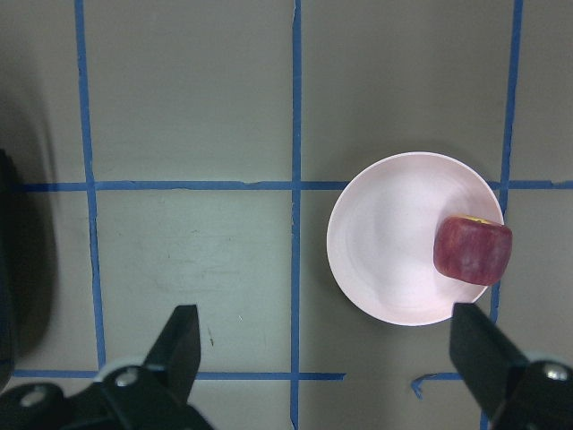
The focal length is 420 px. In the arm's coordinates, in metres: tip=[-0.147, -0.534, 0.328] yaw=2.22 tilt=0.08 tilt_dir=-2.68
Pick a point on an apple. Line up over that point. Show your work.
Apple: pixel (472, 245)
Going straight down, the gripper lands at: (306, 210)
Offset right in the picture: about 0.163 m
Offset up in the picture: about -0.028 m
Picture right, in the arm's axes = (cos(yaw), sin(yaw)) = (cos(2.22), sin(2.22)) = (-0.605, 0.797)
Picture up, in the arm's axes = (-sin(yaw), cos(yaw)) = (-0.797, -0.605)
Move = offset right * picture right + offset up * picture up = 0.163 * (-0.605, 0.797) + (-0.028) * (-0.797, -0.605) = (-0.076, 0.147) m
New position = tip + move = (-0.147, -0.534) + (-0.076, 0.147) = (-0.223, -0.387) m
Distance to move = sqrt((-0.076)^2 + 0.147^2) = 0.165 m
Lined up before the move (within 0.02 m)? 0.165 >= 0.02, so no
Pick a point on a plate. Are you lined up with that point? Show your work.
Plate: pixel (387, 217)
Going straight down, the gripper lands at: (306, 210)
Offset right in the picture: about 0.093 m
Offset up in the picture: about -0.009 m
Picture right, in the arm's axes = (cos(yaw), sin(yaw)) = (cos(2.22), sin(2.22)) = (-0.605, 0.797)
Picture up, in the arm's axes = (-sin(yaw), cos(yaw)) = (-0.797, -0.605)
Move = offset right * picture right + offset up * picture up = 0.093 * (-0.605, 0.797) + (-0.009) * (-0.797, -0.605) = (-0.049, 0.080) m
New position = tip + move = (-0.147, -0.534) + (-0.049, 0.080) = (-0.196, -0.454) m
Distance to move = sqrt((-0.049)^2 + 0.080^2) = 0.094 m
Lined up (within 0.02 m)? 0.094 >= 0.02, so no
